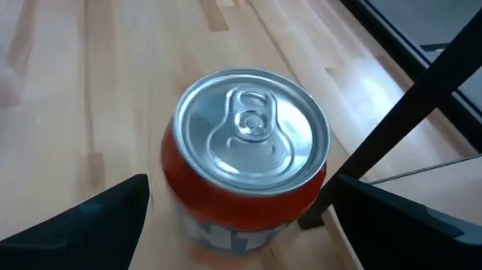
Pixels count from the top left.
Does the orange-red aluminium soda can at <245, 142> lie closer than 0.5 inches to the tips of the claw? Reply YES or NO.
NO
